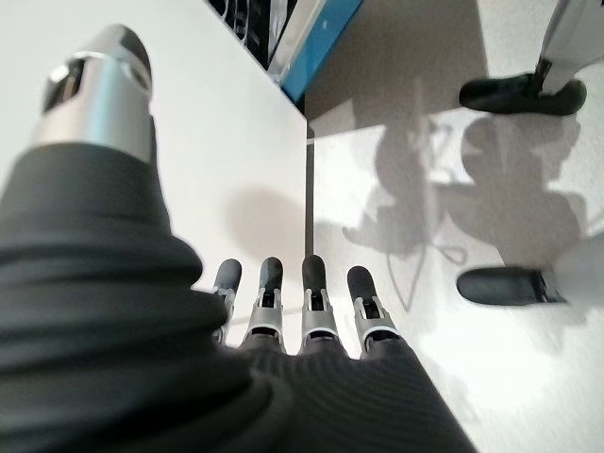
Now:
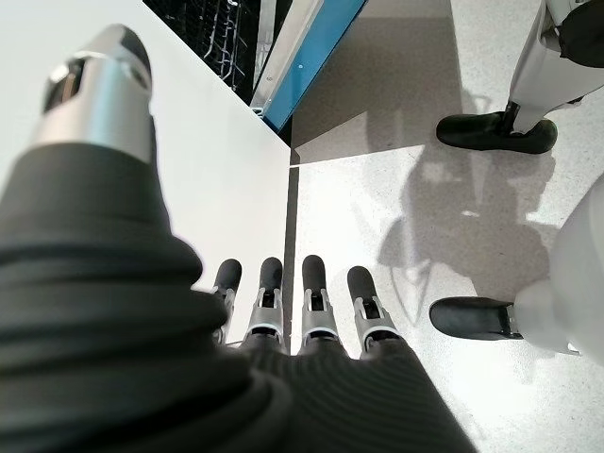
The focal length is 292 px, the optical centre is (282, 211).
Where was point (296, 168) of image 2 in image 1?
[312, 144]
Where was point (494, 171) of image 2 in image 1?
[521, 135]
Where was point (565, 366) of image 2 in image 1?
[599, 330]
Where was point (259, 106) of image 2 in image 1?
[276, 73]
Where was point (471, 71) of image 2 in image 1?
[494, 32]
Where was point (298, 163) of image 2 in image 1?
[312, 138]
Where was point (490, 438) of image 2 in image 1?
[522, 403]
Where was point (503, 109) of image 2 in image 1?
[531, 69]
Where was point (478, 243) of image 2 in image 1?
[506, 211]
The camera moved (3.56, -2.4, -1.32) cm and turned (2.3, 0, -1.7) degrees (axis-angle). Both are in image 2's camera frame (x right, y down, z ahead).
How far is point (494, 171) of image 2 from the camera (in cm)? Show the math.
Match in image 1: (521, 135)
Lens distortion: too large to triangulate
Depth ≈ 53.0 cm
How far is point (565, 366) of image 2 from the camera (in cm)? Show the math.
Match in image 1: (599, 330)
Lens distortion: too large to triangulate
Depth ≈ 43.3 cm
